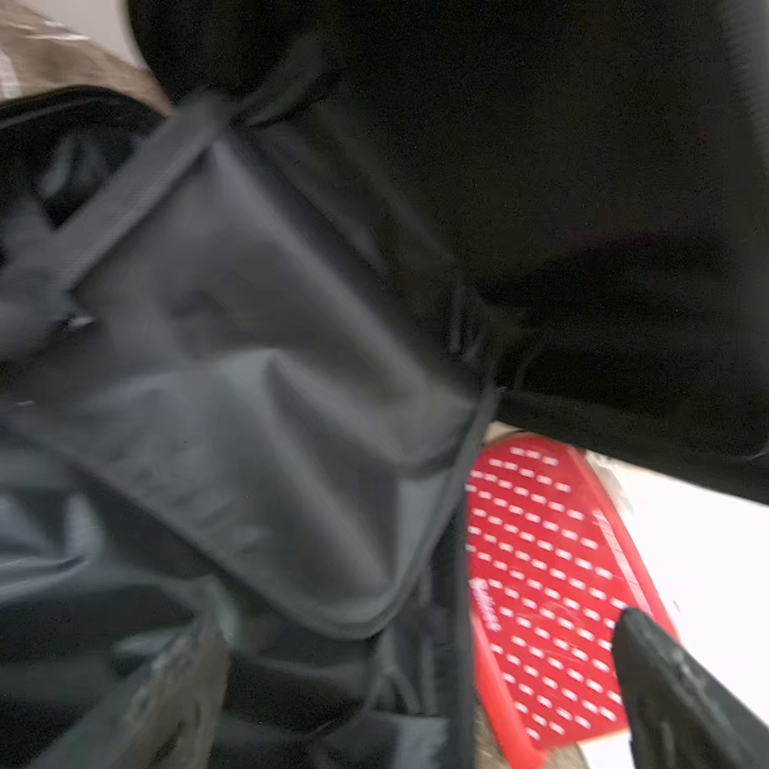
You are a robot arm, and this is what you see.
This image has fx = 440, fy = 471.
Prompt: How much more must the gripper move forward for its fingers to be level with the suitcase seen at x=167, y=349, in inches?
Response: 5.7 inches

Prompt: Is the suitcase seen at x=167, y=349 to your left, gripper-wise? Answer yes or no.
Response: Yes

